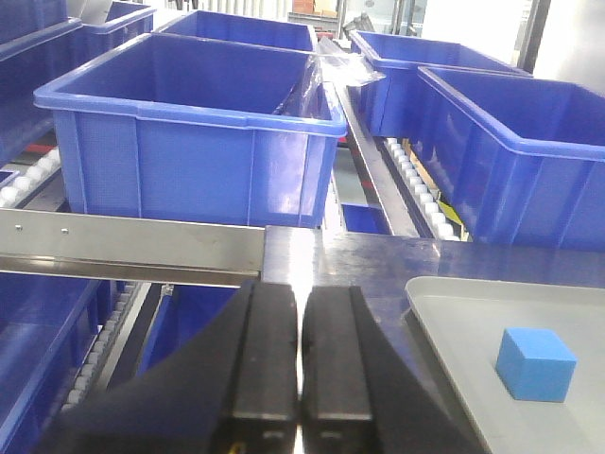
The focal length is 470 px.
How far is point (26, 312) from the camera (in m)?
1.06
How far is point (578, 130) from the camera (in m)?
0.93
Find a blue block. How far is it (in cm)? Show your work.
Location: (535, 363)
Opposite edges: (533, 400), (539, 329)
Size in the image = √((539 - 533)² + (400 - 329)²) = 71 px
Real size ≈ 4.8 cm
Depth = focal length × real size / size in the image = 470 × 4.8 / 71 = 31.8 cm
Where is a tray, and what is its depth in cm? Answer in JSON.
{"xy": [444, 312], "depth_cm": 41.6}
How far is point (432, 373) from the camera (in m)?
0.35
